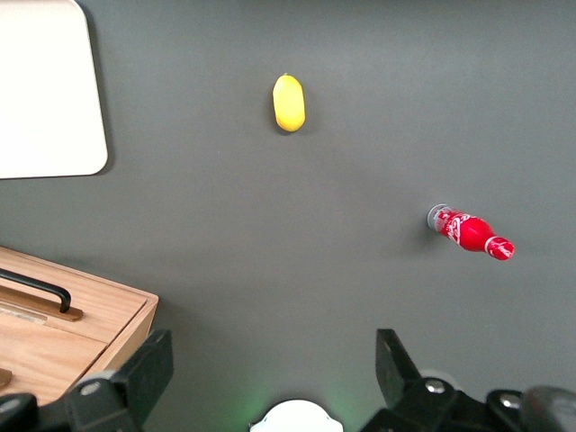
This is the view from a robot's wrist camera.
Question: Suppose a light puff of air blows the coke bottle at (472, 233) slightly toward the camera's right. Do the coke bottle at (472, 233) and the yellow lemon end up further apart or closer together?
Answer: further apart

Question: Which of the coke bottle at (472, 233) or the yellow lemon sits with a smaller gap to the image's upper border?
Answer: the yellow lemon

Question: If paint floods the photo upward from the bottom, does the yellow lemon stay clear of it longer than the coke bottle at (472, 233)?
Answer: yes

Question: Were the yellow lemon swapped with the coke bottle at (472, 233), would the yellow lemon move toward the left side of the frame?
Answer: no

